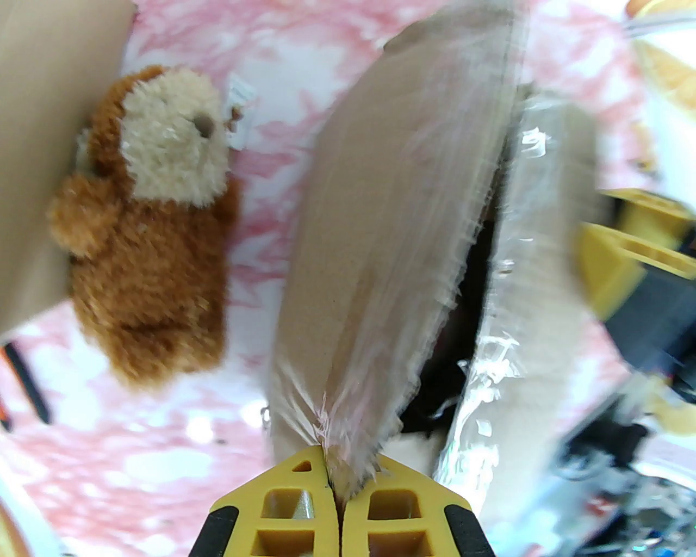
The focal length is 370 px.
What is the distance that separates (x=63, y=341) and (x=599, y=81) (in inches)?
28.39

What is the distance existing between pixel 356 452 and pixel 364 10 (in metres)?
0.333

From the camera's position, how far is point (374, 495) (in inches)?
2.65

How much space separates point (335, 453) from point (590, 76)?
574 mm

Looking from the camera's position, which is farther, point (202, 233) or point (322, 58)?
point (322, 58)

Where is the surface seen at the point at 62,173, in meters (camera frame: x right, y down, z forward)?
(-0.139, -0.054, 0.136)

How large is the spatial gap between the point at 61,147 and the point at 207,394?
8.43 inches

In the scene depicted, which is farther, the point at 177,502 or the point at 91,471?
the point at 177,502

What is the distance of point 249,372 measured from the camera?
280mm

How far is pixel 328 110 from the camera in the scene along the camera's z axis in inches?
10.46

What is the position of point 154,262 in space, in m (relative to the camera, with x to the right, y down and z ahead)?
(-0.091, -0.009, 0.164)

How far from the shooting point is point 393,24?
0.267 metres

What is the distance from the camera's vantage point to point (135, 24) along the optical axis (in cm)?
19.9

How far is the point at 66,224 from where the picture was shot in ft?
0.430

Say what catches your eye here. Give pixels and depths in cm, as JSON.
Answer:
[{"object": "brown plush bear", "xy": [153, 229], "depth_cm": 16.3}]

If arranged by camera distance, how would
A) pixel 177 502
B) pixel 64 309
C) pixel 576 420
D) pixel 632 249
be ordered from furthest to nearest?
pixel 576 420
pixel 177 502
pixel 64 309
pixel 632 249

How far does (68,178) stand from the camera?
0.135 metres

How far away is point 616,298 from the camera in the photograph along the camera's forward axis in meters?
0.118
